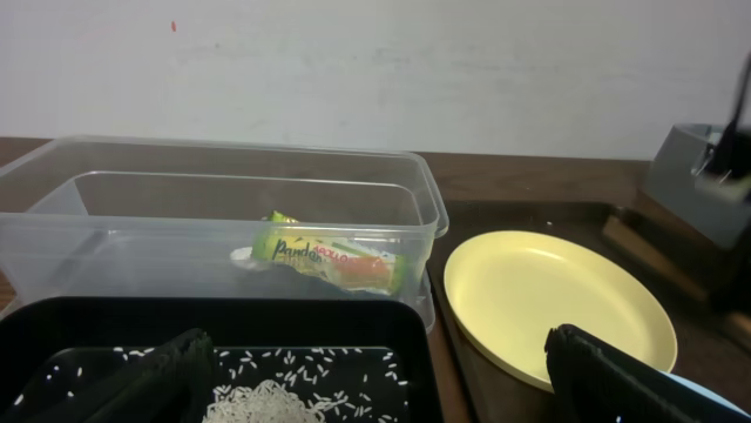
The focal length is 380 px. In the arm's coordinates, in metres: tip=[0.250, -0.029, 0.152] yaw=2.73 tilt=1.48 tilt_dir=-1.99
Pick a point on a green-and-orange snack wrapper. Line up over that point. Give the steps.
Green-and-orange snack wrapper: at (336, 259)
Going straight down, the gripper lands: below the image
Gap right in the image ~ -0.021 m
Gap up in the image ~ 0.145 m
Image right, in the arm's axes = (cos(yaw), sin(yaw)) = (cos(2.73), sin(2.73)) = (-0.916, 0.400)
Image up, in the arm's axes = (-sin(yaw), cos(yaw)) = (-0.400, -0.916)
Move = gap right * image right + gap up * image up = -0.021 * (-0.916, 0.400) + 0.145 * (-0.400, -0.916) = (-0.039, -0.141) m
Target = tip + move = (0.250, -0.029) + (-0.039, -0.141) = (0.211, -0.170) m
Distance to move = sqrt((-0.039)**2 + (-0.141)**2) = 0.146 m
Lined up already (within 0.02 m)? 0.146 >= 0.02, so no
